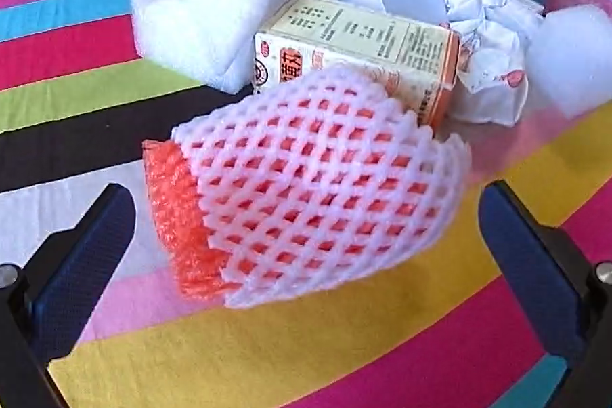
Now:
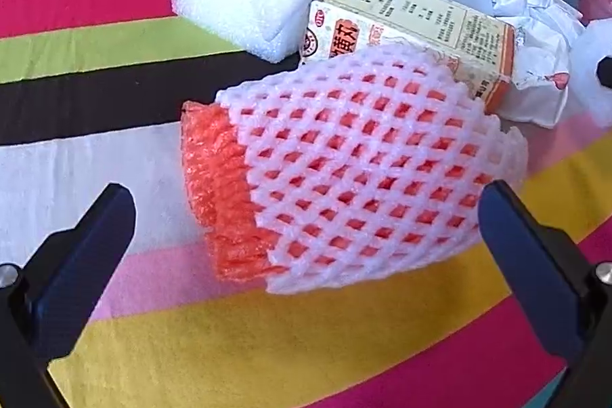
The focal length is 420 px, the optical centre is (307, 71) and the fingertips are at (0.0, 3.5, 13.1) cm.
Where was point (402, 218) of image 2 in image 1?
[342, 231]
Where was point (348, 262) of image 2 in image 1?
[295, 275]
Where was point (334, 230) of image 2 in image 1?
[280, 247]
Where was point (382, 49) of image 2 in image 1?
[320, 73]
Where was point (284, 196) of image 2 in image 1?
[233, 219]
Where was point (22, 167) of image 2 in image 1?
[9, 212]
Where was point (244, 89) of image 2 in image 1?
[195, 124]
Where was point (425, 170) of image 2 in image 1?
[361, 184]
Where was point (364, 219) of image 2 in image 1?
[308, 234]
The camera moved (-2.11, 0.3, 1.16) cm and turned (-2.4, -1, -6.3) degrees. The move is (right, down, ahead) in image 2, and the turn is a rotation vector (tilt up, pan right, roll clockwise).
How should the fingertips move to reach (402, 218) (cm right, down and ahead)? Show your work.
In image 1: (342, 231)
Lens distortion: small
With the camera's turn undone = (342, 231) rotated by (2.4, 1, 6.3) degrees = (332, 215)
Disparity in x = 332 - 402 = -70 px
Pixels from centre = 332 - 307 = 25 px
Depth = (focal length * move right - pixels from centre * move ahead) / disparity = (420 * (-2.11) - 25 * 1.16) / (-70) = (-886.2 - 29) / (-70) = -915.2 / (-70) = 13.1 cm
Right of the camera ~ 3.2 cm
Down from the camera ~ 4.9 cm
From the fingertips = (right, down, depth) - fingertips = (3.2, 4.9, 13.1) - (0.0, 3.5, 13.1) = (3.2, 1.4, 0.0) cm
Between the fingers? maybe
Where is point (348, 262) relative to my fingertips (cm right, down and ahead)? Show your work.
In image 1: (295, 275)
Lens distortion: too large to triangulate
Estimated depth ~ 11.9 cm
Right of the camera ~ 1.3 cm
Down from the camera ~ 5.9 cm
From the fingertips = (right, down, depth) - fingertips = (1.3, 5.9, 11.9) - (0.0, 3.5, 13.1) = (1.3, 2.4, -1.2) cm
Between the fingers? no
